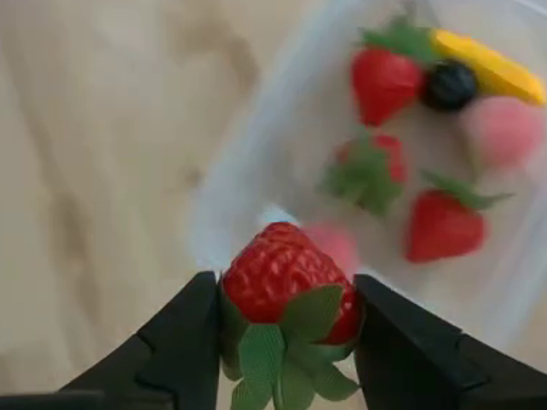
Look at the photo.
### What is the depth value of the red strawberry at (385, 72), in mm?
Approx. 199 mm

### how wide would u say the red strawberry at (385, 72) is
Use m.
Approx. 0.030 m

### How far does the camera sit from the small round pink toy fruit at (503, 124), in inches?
Approx. 7.6 in

